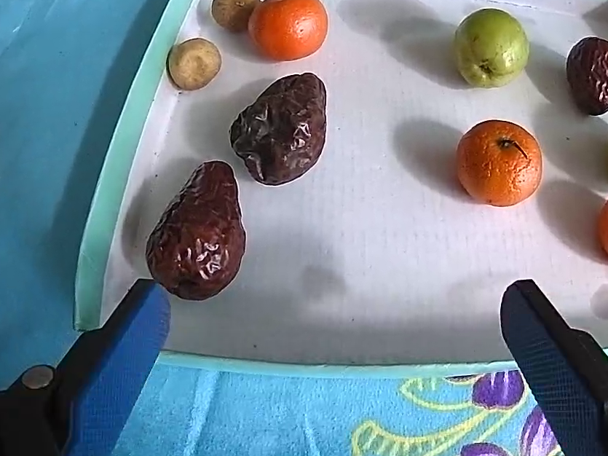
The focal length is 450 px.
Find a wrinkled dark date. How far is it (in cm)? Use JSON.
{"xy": [194, 251], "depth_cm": 13.4}
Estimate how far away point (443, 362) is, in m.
0.145
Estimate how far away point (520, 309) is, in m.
0.097
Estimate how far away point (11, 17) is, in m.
0.252
